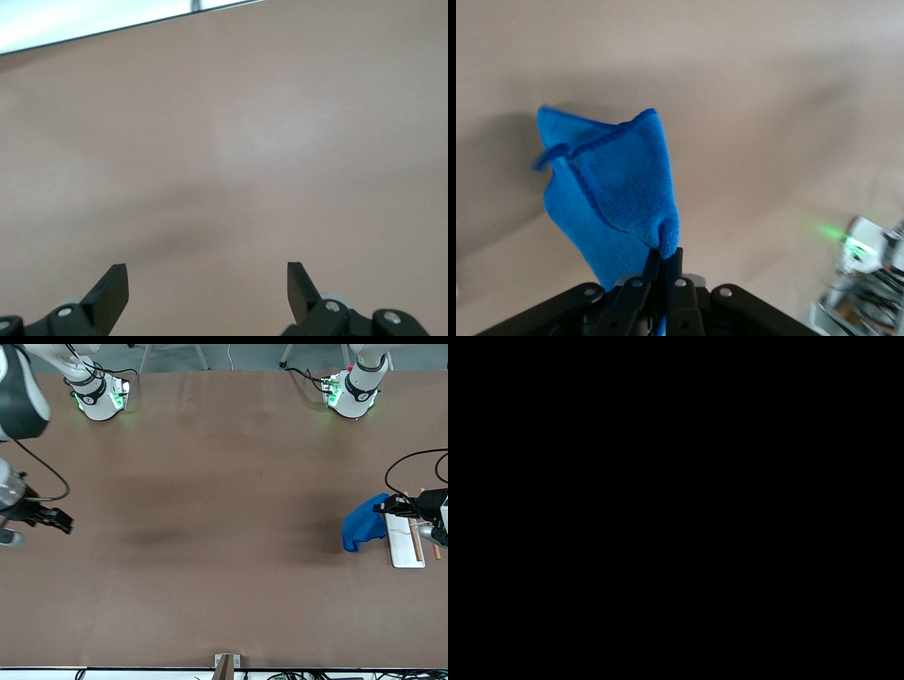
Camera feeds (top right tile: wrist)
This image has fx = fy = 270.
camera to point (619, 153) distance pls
Approximately 7.0 inches.

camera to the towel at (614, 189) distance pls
Approximately 6.6 inches.

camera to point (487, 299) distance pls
Approximately 13.9 inches.

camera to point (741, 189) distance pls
Approximately 23.5 inches.

